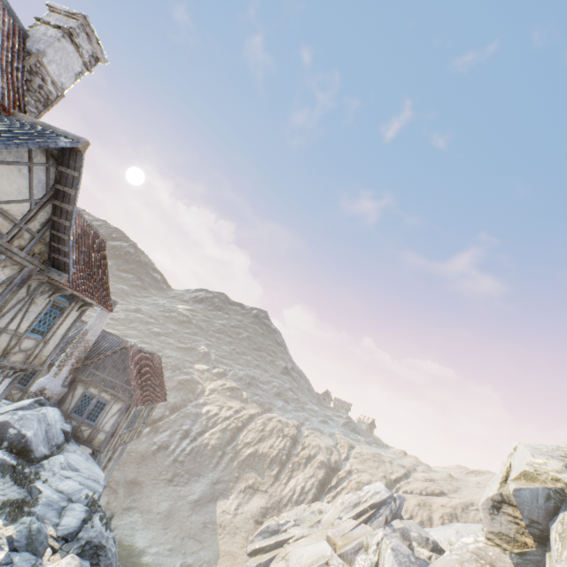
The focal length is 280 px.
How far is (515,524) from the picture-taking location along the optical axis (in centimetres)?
2170

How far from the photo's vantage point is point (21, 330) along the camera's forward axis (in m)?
9.41

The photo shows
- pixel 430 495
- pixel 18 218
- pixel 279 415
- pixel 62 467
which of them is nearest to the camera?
pixel 18 218

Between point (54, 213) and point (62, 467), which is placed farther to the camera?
point (62, 467)

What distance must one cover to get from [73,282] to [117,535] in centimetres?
2838

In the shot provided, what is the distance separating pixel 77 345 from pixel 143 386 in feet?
16.1

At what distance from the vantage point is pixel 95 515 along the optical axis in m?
10.9

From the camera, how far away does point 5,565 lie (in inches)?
274

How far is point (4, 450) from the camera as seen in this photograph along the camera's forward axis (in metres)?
12.2

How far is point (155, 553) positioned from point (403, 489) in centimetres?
3625

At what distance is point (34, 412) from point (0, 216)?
39.1 ft

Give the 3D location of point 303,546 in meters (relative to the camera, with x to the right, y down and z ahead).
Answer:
(1.98, 26.10, 28.17)

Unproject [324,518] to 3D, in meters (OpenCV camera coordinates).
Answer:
(4.75, 27.15, 32.72)

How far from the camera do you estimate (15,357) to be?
960 centimetres

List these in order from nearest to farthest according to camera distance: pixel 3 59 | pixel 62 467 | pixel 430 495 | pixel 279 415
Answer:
pixel 3 59
pixel 62 467
pixel 430 495
pixel 279 415

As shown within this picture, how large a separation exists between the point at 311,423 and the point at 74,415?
5851 cm

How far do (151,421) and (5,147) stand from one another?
45940 millimetres

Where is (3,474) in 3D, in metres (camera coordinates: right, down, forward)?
(-10.64, 7.27, 10.79)

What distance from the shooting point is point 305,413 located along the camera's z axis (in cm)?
7456

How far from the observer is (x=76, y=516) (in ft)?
33.1

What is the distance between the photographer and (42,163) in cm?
687

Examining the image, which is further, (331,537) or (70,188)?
(331,537)

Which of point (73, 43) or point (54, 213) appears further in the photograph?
point (73, 43)
